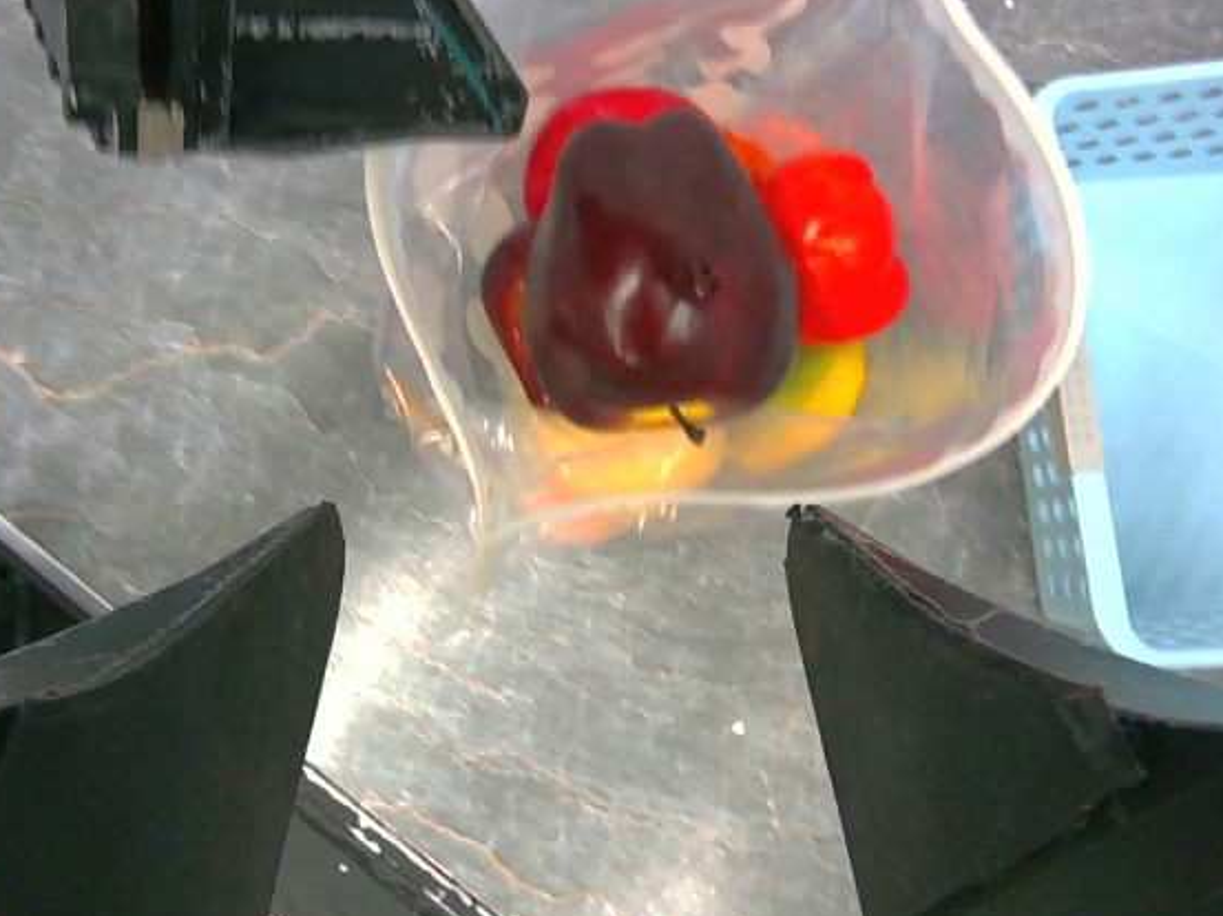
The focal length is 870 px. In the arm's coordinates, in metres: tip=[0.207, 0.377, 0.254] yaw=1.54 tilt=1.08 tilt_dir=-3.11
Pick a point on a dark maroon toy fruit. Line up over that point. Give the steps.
Dark maroon toy fruit: at (657, 288)
Going straight down, the gripper lands at: (629, 557)
Error right in the picture: about 0.017 m
Error up in the picture: about 0.058 m
Picture right, in the arm's axes = (cos(yaw), sin(yaw)) = (cos(1.54), sin(1.54)) = (0.031, 1.000)
Picture up, in the arm's axes = (-sin(yaw), cos(yaw)) = (-1.000, 0.031)
Move = error right * picture right + error up * picture up = 0.017 * (0.031, 1.000) + 0.058 * (-1.000, 0.031) = (-0.057, 0.019) m
Target = tip + move = (0.207, 0.377) + (-0.057, 0.019) = (0.150, 0.396) m
Distance to move = sqrt((-0.057)^2 + 0.019^2) = 0.060 m
Already lined up (within 0.02 m)? 0.060 >= 0.02, so no
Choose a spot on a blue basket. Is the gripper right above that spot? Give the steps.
Blue basket: at (1155, 527)
Going straight down, the gripper lands at: (629, 557)
Error right in the picture: about 0.221 m
Error up in the picture: about 0.011 m
Picture right, in the arm's axes = (cos(yaw), sin(yaw)) = (cos(1.54), sin(1.54)) = (0.031, 1.000)
Picture up, in the arm's axes = (-sin(yaw), cos(yaw)) = (-1.000, 0.031)
Move = error right * picture right + error up * picture up = 0.221 * (0.031, 1.000) + 0.011 * (-1.000, 0.031) = (-0.004, 0.221) m
Target = tip + move = (0.207, 0.377) + (-0.004, 0.221) = (0.203, 0.598) m
Distance to move = sqrt((-0.004)^2 + 0.221^2) = 0.221 m
Lined up (within 0.02 m)? 0.221 >= 0.02, so no
